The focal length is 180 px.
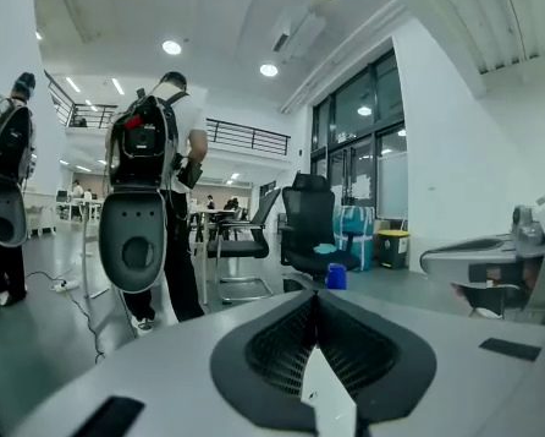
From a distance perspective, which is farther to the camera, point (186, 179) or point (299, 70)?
point (299, 70)

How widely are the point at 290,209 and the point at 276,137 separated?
520.1 centimetres

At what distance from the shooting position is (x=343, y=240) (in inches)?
91.31

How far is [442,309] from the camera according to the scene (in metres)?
1.063

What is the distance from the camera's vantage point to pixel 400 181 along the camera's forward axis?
268.6 cm

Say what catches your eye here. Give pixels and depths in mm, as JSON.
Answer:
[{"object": "blue bottle", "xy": [335, 277], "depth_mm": 337}]

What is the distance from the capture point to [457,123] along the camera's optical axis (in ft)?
4.713

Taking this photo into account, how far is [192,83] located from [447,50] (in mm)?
6263

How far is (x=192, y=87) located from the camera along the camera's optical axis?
4.853 metres

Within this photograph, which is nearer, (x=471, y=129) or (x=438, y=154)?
(x=471, y=129)

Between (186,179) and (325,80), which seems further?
(325,80)

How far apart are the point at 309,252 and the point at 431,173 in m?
2.111

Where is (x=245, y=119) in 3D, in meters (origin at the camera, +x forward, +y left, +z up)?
(5.609, 0.992, 3.198)

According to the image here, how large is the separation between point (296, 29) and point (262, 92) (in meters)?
2.665

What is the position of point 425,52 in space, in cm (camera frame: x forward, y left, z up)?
(158.2, -229.8, 264.3)

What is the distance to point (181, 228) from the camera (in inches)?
37.45

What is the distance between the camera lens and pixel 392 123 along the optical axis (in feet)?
8.632

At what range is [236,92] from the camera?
17.684 feet
